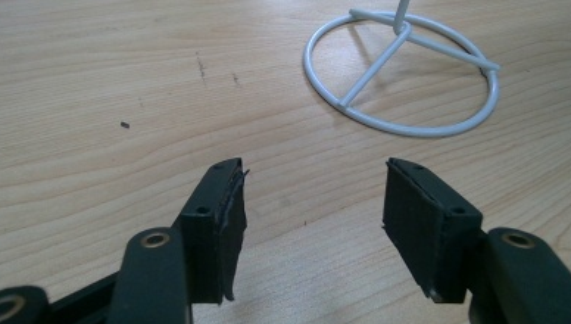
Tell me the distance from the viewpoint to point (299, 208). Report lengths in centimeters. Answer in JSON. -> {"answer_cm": 16.4}
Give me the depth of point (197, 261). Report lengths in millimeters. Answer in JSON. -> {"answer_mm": 72}
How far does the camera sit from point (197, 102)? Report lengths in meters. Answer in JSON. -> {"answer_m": 0.207}
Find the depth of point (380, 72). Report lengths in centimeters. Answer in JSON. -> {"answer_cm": 23.1}
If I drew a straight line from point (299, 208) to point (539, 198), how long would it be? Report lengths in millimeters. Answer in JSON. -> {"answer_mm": 130}
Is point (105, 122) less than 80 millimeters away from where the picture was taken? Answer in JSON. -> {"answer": false}
